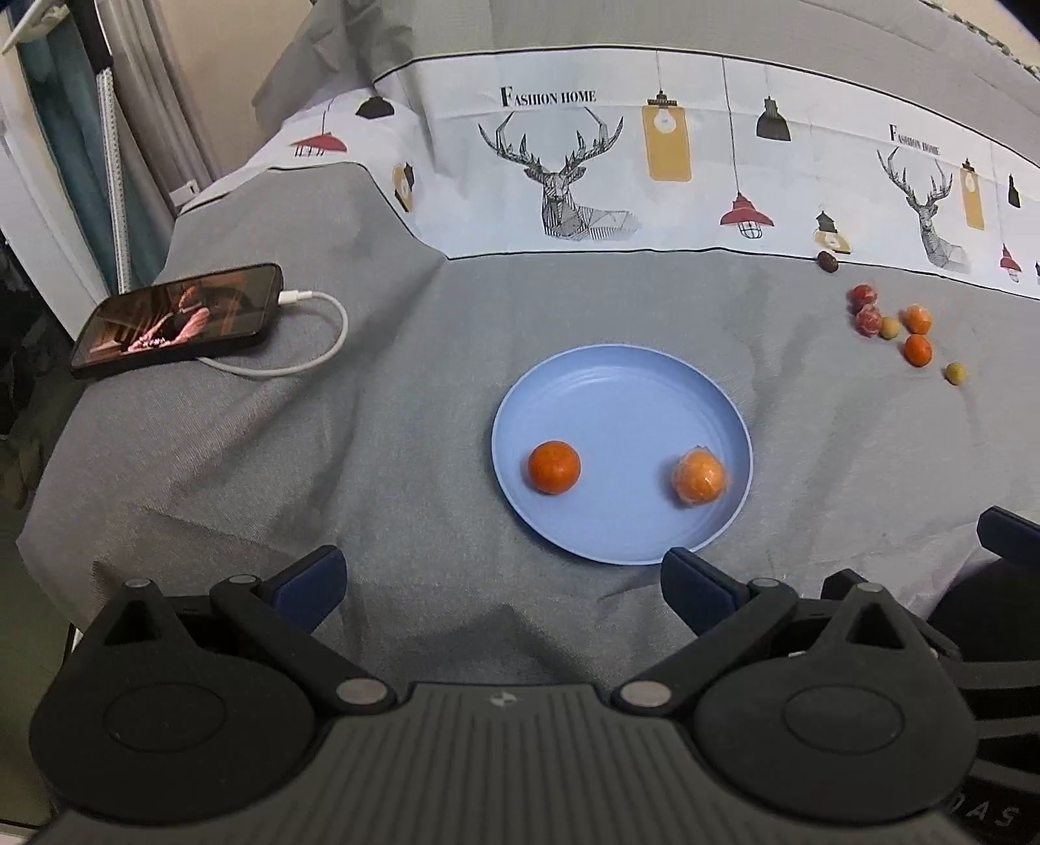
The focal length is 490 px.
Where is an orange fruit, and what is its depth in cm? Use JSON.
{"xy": [554, 465], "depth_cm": 34.5}
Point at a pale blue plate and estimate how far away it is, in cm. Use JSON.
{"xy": [634, 409], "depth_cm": 39.8}
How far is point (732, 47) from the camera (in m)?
0.463
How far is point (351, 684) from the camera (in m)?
0.062
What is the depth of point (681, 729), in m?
0.052
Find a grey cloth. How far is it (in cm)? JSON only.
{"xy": [186, 476], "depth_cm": 20.3}
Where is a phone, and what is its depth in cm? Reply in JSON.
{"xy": [211, 315], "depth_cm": 26.5}
